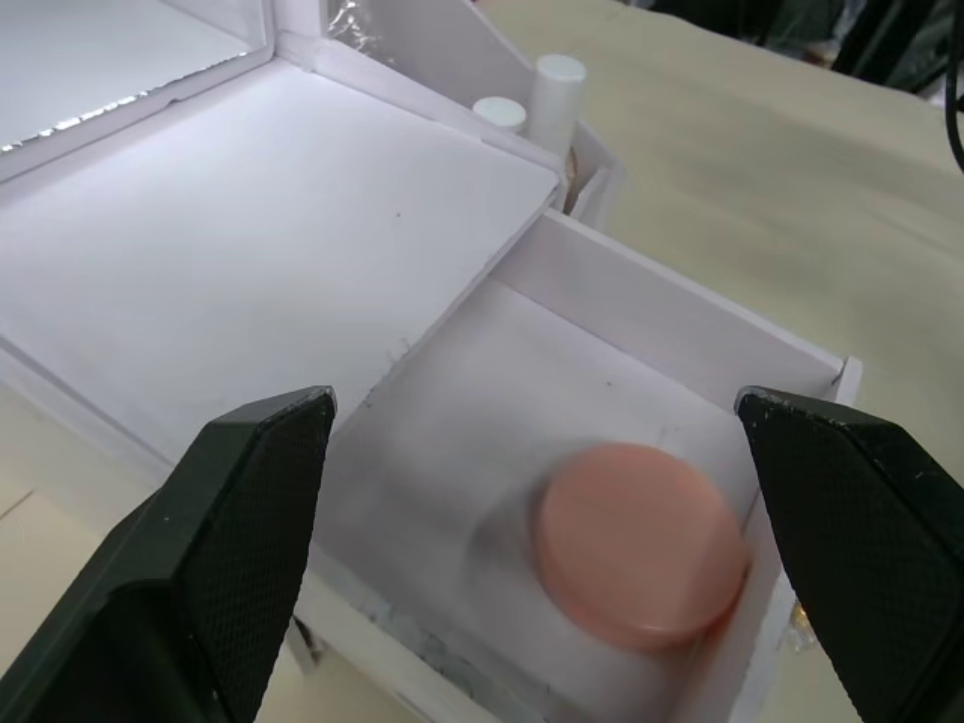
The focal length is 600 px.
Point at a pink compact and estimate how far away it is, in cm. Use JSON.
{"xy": [640, 550], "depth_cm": 15.0}
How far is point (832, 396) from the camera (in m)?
0.174
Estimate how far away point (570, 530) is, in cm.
15.2
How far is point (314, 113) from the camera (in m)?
0.218
